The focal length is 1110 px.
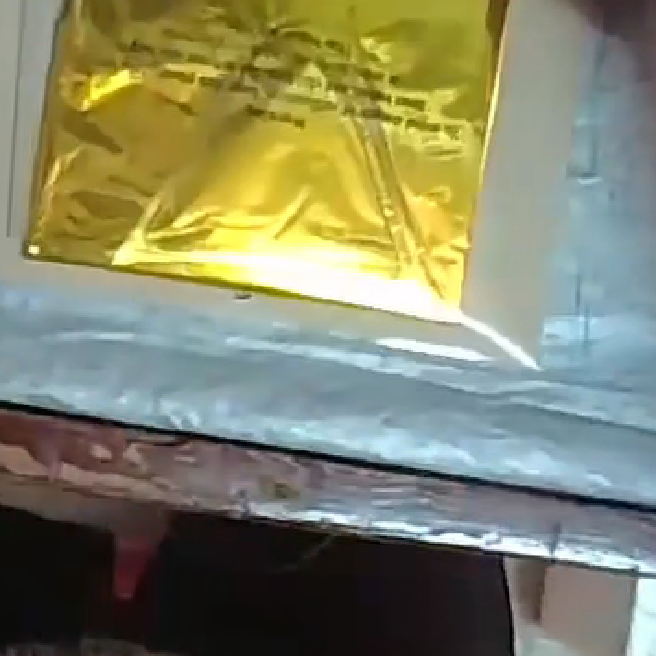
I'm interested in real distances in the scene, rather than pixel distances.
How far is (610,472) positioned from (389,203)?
10.8 cm

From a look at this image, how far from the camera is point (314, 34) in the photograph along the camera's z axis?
1.086 feet

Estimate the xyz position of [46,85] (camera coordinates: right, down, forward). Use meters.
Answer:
(-0.082, -0.071, 0.315)

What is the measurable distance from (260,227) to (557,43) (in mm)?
115

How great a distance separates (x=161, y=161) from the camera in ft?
1.041

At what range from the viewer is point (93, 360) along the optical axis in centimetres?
31.7

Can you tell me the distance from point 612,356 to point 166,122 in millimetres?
160

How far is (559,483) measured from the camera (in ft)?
1.150

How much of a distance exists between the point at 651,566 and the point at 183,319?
0.535ft

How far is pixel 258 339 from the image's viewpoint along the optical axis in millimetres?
333

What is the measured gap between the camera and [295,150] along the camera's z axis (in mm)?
329

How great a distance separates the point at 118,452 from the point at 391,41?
0.148 metres

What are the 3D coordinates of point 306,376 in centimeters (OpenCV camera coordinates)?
(-0.7, 1.4, 33.5)

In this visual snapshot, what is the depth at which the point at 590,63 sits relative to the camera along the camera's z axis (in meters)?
0.360

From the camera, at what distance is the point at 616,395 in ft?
1.185

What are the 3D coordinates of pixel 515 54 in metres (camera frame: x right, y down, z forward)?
(0.059, -0.087, 0.352)

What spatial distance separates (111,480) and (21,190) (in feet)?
0.287

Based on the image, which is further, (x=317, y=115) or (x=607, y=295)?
(x=607, y=295)

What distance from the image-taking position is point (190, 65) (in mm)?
319

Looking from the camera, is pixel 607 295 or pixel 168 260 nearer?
pixel 168 260
